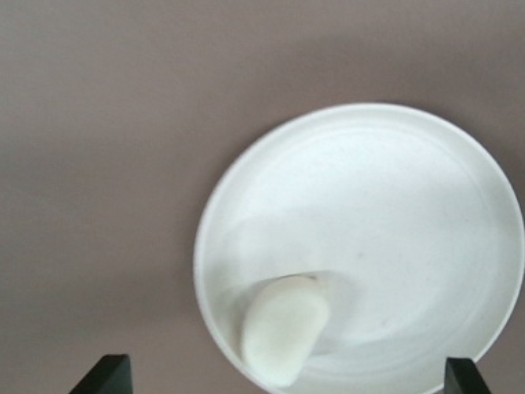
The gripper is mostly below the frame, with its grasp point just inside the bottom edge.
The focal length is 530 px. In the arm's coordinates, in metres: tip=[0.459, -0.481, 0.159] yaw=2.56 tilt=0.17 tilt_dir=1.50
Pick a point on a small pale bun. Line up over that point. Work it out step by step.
Small pale bun: pixel (284, 328)
Spot straight below the gripper: (281, 227)
Gap right in the picture ≈ 0.000 m
Gap up in the picture ≈ -0.050 m
Picture right, in the arm's axes = (cos(yaw), sin(yaw)) = (cos(2.56), sin(2.56)) = (-0.836, 0.549)
Picture up, in the arm's axes = (-sin(yaw), cos(yaw)) = (-0.549, -0.836)
Move = gap right × picture right + gap up × picture up = 0.000 × (-0.836, 0.549) + (-0.050) × (-0.549, -0.836) = (0.027, 0.042) m
New position = tip + move = (0.459, -0.481) + (0.027, 0.042) = (0.486, -0.439) m
Length of the move = √(0.027² + 0.042²) = 0.050 m
Lined up before moving (within 0.02 m)? 0.050 ≥ 0.02, so no
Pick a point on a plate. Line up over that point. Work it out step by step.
Plate: pixel (406, 216)
Spot straight below the gripper: (281, 227)
Gap right in the picture ≈ 0.077 m
Gap up in the picture ≈ 0.004 m
Picture right, in the arm's axes = (cos(yaw), sin(yaw)) = (cos(2.56), sin(2.56)) = (-0.836, 0.549)
Picture up, in the arm's axes = (-sin(yaw), cos(yaw)) = (-0.549, -0.836)
Move = gap right × picture right + gap up × picture up = 0.077 × (-0.836, 0.549) + 0.004 × (-0.549, -0.836) = (-0.067, 0.039) m
New position = tip + move = (0.459, -0.481) + (-0.067, 0.039) = (0.392, -0.442) m
Length of the move = √((-0.067)² + 0.039²) = 0.078 m
Lined up before moving (within 0.02 m)? 0.078 ≥ 0.02, so no
